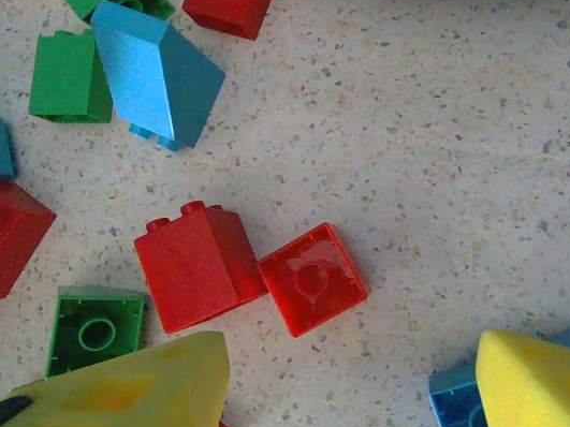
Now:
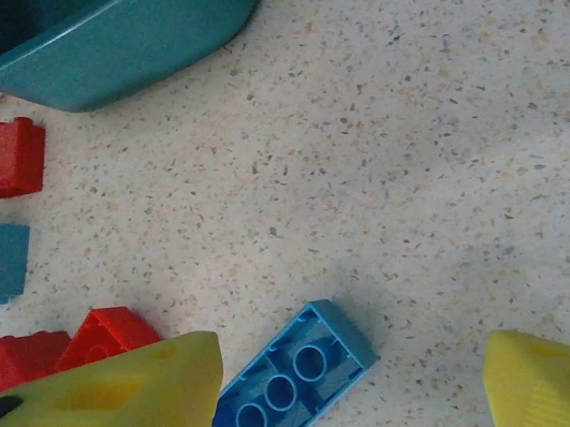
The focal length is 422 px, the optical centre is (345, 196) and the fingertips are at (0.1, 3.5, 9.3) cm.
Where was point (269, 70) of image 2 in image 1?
out of view
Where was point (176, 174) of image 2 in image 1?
[444, 105]
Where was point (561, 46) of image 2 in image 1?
out of view
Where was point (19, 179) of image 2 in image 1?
[247, 18]
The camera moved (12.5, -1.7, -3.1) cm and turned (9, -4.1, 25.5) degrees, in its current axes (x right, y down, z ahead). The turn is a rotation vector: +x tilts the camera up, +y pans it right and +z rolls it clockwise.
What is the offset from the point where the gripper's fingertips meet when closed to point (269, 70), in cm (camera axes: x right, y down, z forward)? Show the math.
In image 1: out of view, so can't triangulate
Depth ≈ 20.4 cm
Right of the camera = (x - centre x) · depth / focal length = (269 - 345) · 20.4 / 422 = -3.7 cm
Down from the camera = (y - centre y) · depth / focal length = (70 - 196) · 20.4 / 422 = -6.1 cm
From the fingertips = (right, down, depth) - fingertips = (-3.7, -6.1, 20.4) - (0.1, 3.5, 9.3) = (-3.8, -9.6, 11.1) cm
If I closed now, would that point be between the fingertips? no
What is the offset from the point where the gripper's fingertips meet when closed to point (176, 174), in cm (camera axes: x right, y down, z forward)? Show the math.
In image 1: (444, 105)
Lens distortion: small
With the camera's turn undone = (444, 105) rotated by (-9, 4.1, -25.5) degrees = (438, 130)
Parallax in x = 438 - 176 = 262 px
Pixels from centre = 438 - 345 = 93 px
Depth = (focal length · move right - pixels from centre · move ahead) / parallax = (422 · 12.5 - 93 · (-3.1)) / 262 = (5275 - (-288.3)) / 262 = 5563.3 / 262 = 21.2 cm
Right of the camera = (x - centre x) · depth / focal length = (176 - 345) · 21.2 / 422 = -8.5 cm
Down from the camera = (y - centre y) · depth / focal length = (174 - 196) · 21.2 / 422 = -1.1 cm
From the fingertips = (right, down, depth) - fingertips = (-8.5, -1.1, 21.2) - (0.1, 3.5, 9.3) = (-8.6, -4.6, 11.9) cm
If I closed now, would that point be between the fingertips? no
